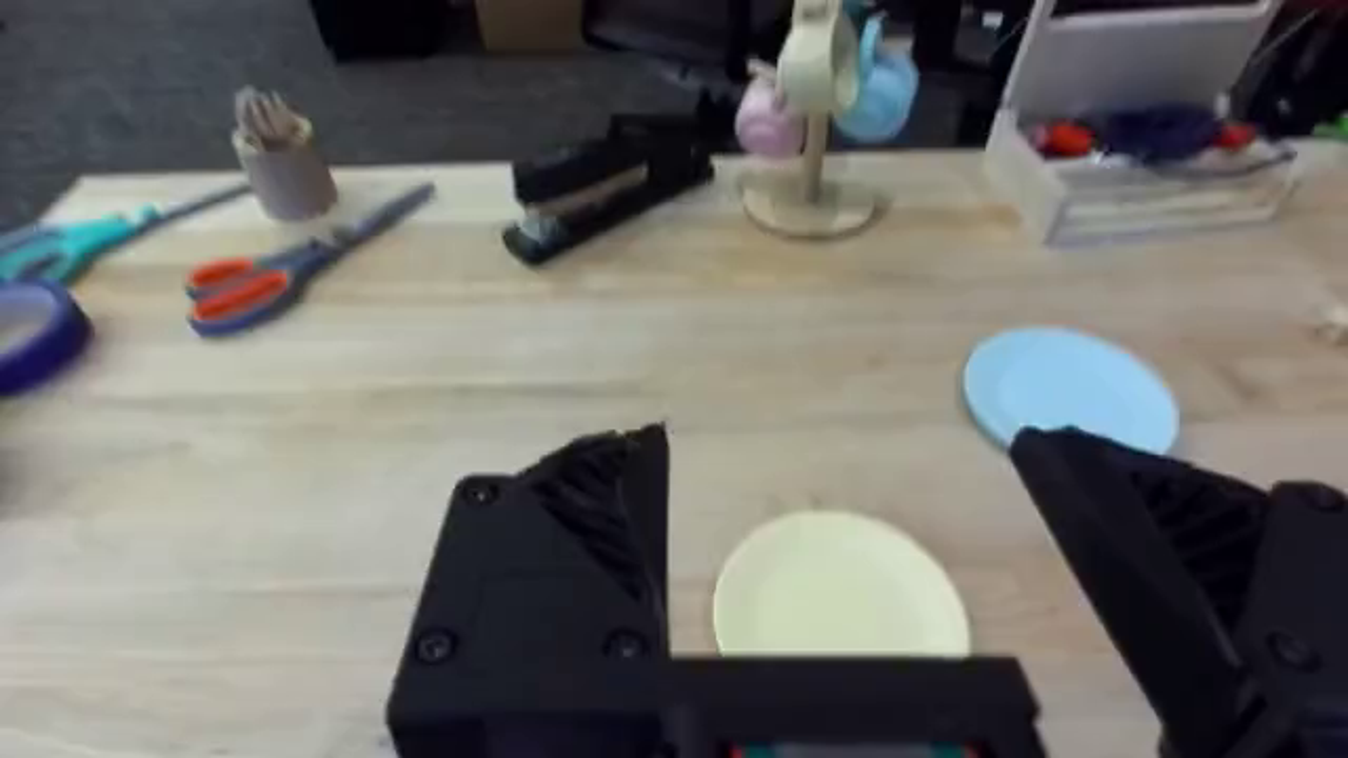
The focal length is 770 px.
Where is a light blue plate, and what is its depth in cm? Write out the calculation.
Pixel: (1049, 380)
Opposite edges: (963, 382), (1169, 393)
Apparent size = √((1169 - 963)² + (393 - 382)²) = 206 px
Real size ≈ 11.6 cm
Distance from the camera = focal length × real size / apparent size = 770 × 11.6 / 206 = 43.4 cm
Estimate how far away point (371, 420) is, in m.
0.455
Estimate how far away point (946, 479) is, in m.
0.414
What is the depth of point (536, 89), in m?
2.838
